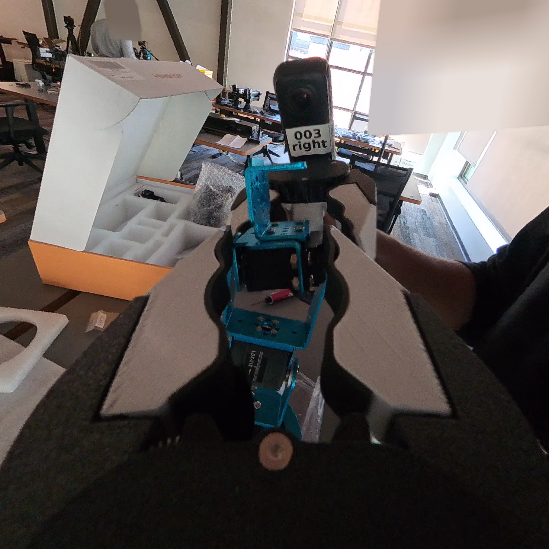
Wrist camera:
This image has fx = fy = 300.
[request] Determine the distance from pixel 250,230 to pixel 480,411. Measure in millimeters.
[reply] 112
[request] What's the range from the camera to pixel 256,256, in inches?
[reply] 5.3
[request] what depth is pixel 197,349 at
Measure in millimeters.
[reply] 76
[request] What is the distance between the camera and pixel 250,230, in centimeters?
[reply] 14.7
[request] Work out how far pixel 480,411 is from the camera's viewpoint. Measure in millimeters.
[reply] 62
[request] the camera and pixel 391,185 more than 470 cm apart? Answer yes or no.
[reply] No
